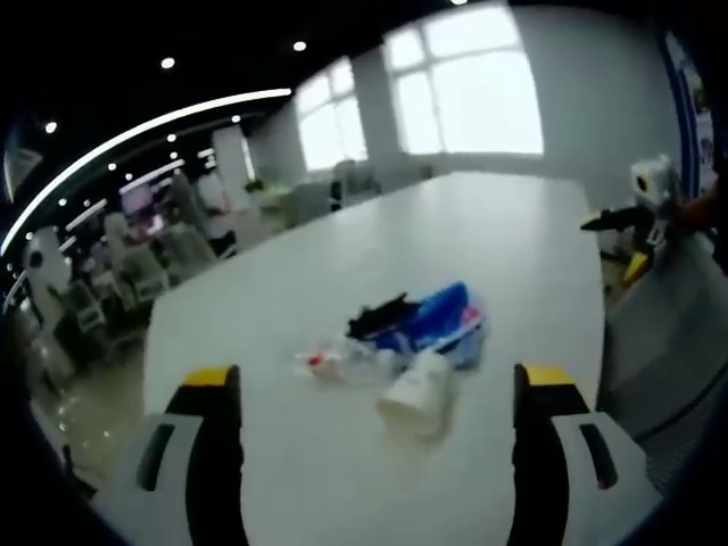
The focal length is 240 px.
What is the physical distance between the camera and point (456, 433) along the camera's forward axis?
21.4 cm

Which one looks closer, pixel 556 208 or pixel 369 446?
pixel 369 446

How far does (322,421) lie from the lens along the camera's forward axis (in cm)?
25.8

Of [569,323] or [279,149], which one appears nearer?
[569,323]

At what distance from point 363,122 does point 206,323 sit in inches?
130.89

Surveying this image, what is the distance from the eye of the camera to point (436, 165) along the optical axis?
2593mm

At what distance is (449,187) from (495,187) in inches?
11.43

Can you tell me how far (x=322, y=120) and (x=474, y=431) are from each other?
14.288ft

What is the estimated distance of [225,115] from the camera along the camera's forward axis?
143.12 inches

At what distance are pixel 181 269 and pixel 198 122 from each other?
12.606ft

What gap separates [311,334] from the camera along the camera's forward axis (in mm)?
417

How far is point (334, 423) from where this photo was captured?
0.831 feet

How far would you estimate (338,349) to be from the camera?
32.6 cm

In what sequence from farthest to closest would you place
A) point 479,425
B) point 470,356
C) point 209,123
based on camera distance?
point 209,123 > point 470,356 > point 479,425

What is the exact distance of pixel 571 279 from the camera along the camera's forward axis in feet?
1.314

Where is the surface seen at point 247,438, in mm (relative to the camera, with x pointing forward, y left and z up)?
(230, 170, -230)

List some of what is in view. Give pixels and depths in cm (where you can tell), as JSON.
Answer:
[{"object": "mesh chair", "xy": [666, 341]}, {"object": "blue bag", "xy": [438, 322], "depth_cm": 34.7}, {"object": "white paper cup", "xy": [419, 390], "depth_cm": 21.9}, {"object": "white table", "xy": [535, 250], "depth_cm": 53.7}, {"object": "red cap", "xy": [315, 361], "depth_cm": 30.2}]

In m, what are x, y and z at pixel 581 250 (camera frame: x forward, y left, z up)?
(0.484, -0.572, 0.044)
